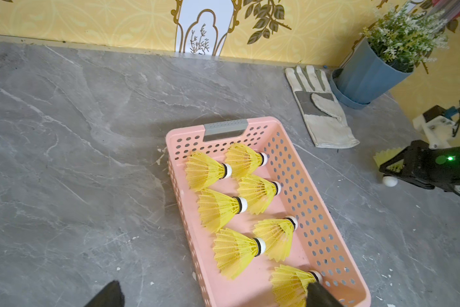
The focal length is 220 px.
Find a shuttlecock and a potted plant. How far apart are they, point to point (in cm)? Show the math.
Shuttlecock: at (235, 249), depth ≈ 31.4 cm
Potted plant: at (402, 38), depth ≈ 48.1 cm
Gap in the image plane ≈ 54.5 cm
Depth gap = 48.1 − 31.4 = 16.7 cm
Distance = √(gap in the image plane² + depth gap²) = √(54.5² + 16.7²) = 57.0 cm
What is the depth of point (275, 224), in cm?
35.5
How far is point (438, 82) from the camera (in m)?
0.645
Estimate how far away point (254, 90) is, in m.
0.538
